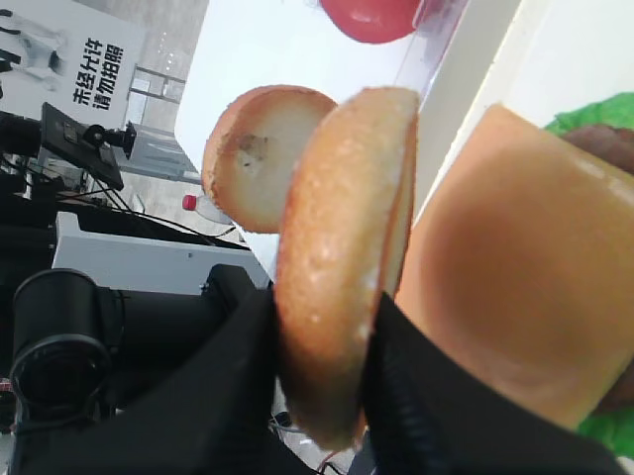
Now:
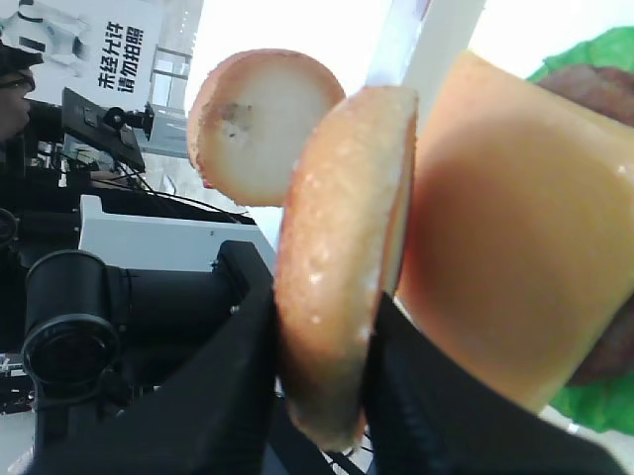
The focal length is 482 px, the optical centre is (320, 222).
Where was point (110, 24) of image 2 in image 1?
[89, 40]
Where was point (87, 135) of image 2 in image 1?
[67, 151]
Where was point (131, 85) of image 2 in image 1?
[107, 102]
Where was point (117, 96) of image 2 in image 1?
[92, 112]
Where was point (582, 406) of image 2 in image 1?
[593, 431]
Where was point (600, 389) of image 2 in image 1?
[611, 418]
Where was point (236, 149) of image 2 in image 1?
[249, 178]
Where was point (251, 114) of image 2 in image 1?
[266, 145]
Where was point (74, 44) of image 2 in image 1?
[51, 58]
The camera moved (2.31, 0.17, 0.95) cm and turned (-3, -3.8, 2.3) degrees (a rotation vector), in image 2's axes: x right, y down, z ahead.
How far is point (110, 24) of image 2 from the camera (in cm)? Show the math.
Match in image 1: (89, 40)
Lens distortion: small
Without the rotation = (89, 40) rotated by (3, 3.8, -2.3) degrees = (115, 25)
Disparity in x = 115 - 110 = 5 px, too small to triangulate
Depth ~ 228.7 cm
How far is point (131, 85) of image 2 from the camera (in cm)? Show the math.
Match in image 1: (107, 102)
Lens distortion: small
Without the rotation = (107, 102) rotated by (3, 3.8, -2.3) degrees = (137, 86)
Disparity in x = 137 - 131 = 6 px, too small to triangulate
Depth ~ 243.8 cm
